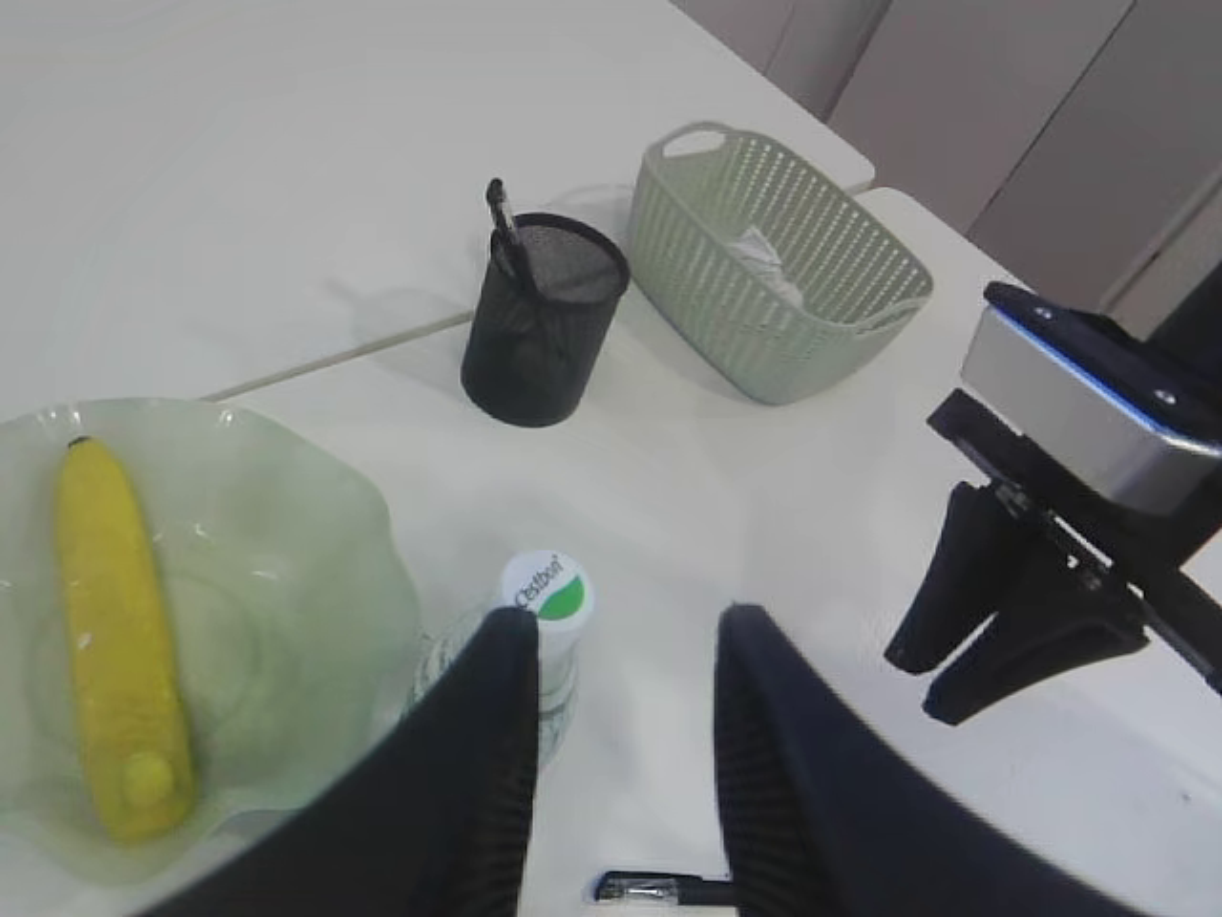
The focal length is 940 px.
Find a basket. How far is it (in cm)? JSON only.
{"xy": [863, 285], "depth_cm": 72.1}
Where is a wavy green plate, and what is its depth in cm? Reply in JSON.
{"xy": [294, 616], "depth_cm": 44.8}
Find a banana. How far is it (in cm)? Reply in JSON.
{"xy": [125, 679], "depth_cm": 37.3}
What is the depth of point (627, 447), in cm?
60.3
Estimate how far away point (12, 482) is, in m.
0.408
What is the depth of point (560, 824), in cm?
42.7
